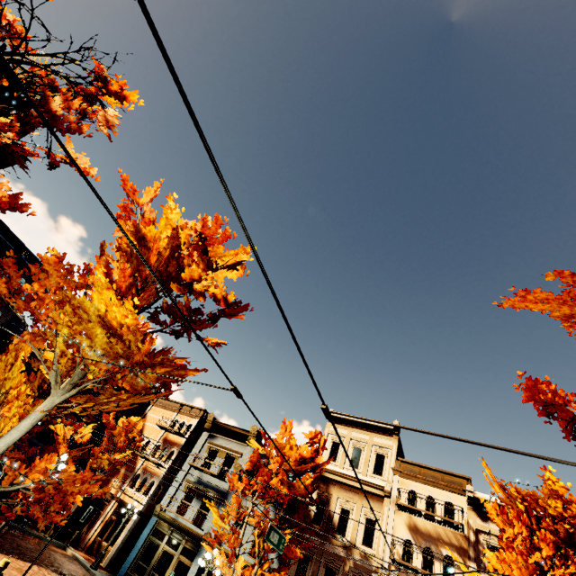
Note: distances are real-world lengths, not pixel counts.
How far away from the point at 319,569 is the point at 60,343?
62.9ft

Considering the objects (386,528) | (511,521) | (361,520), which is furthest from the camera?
(361,520)

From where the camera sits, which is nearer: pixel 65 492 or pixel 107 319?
pixel 107 319

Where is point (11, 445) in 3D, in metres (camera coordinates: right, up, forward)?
(-5.56, -3.16, 5.79)

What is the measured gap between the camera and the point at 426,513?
665 inches

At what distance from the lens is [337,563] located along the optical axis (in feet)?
53.1

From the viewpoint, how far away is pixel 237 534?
48.6 feet

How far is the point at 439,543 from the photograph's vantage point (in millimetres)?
15609

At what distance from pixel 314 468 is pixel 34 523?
2050 centimetres

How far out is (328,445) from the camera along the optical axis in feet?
70.9

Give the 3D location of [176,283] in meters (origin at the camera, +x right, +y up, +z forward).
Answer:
(-3.05, 0.11, 7.91)

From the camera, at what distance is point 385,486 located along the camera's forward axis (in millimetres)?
17969

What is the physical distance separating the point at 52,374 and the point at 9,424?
169cm

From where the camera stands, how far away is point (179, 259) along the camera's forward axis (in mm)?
6605

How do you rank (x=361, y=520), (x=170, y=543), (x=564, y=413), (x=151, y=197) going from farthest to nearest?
(x=170, y=543)
(x=361, y=520)
(x=151, y=197)
(x=564, y=413)

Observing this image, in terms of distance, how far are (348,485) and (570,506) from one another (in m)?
12.3

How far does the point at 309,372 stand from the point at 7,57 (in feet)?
26.0

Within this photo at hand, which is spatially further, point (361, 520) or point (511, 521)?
point (361, 520)

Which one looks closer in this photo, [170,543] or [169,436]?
[170,543]

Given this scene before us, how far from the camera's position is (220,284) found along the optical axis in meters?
8.89

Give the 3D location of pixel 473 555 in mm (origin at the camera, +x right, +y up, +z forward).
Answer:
(9412, -13560, 14586)

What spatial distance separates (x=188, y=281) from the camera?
734 centimetres

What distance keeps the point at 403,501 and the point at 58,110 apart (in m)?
23.2
